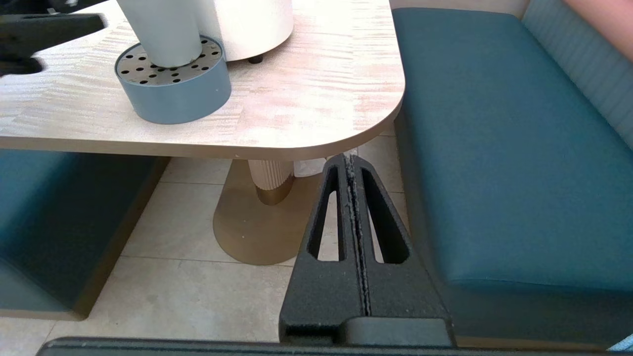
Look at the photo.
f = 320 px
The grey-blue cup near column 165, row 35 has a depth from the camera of 13 in.
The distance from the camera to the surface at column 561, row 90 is 36 in.
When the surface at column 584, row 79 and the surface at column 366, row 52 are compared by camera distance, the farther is the surface at column 584, row 79.
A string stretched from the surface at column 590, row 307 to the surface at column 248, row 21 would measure 31 in.
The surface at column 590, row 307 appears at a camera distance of 24 in.
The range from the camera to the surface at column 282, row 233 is 44 in.
